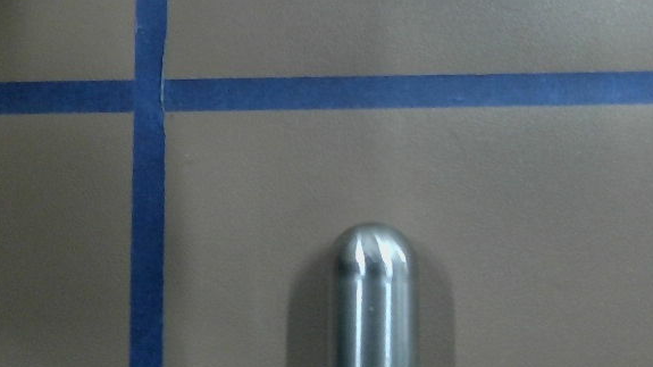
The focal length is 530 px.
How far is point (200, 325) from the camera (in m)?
0.152
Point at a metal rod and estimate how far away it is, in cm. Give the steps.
Position in the image: (375, 270)
Opposite edges: (333, 306), (416, 306)
Size in pixels = 416 - 333 = 83 px
True size: about 2.2 cm
Distance = focal length * true size / size in pixels = 530 * 2.2 / 83 = 14.0 cm
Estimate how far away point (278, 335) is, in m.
0.151
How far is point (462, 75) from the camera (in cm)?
15.6
